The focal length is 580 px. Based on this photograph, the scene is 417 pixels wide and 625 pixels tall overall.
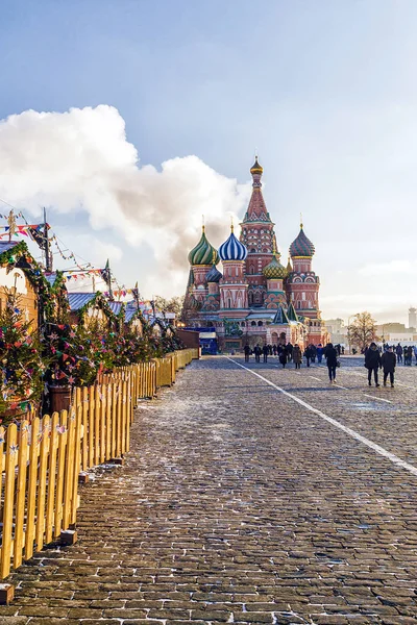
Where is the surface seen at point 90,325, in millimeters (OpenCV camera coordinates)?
(-3189, 351, 15688)

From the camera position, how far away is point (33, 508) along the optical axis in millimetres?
4898

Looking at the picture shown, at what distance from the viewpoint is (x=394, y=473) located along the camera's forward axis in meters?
7.77

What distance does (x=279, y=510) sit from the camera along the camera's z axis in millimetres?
6199

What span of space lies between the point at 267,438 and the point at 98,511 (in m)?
4.89

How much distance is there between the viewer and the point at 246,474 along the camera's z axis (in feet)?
25.6

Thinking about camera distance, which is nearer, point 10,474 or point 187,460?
point 10,474

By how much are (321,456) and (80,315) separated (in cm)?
999

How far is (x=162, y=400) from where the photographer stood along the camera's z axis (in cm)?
1739

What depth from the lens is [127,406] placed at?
364 inches

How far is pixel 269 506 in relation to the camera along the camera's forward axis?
20.8 feet

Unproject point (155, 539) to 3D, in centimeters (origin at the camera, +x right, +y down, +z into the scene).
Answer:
(-49, 211, 542)

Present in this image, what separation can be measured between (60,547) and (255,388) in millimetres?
16718

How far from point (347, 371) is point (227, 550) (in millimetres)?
29445

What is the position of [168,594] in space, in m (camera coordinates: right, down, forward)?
(-0.29, 2.06, 4.24)

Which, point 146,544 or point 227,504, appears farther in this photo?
point 227,504

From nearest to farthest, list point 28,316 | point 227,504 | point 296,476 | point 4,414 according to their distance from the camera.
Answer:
point 227,504
point 296,476
point 4,414
point 28,316

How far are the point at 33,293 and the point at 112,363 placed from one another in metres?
3.05

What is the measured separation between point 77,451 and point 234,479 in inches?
94.9

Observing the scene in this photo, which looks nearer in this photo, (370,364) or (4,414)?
(4,414)

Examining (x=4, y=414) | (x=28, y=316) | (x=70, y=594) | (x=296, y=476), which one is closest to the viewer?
(x=70, y=594)

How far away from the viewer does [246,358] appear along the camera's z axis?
5075cm

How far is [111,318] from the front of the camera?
72.5 feet
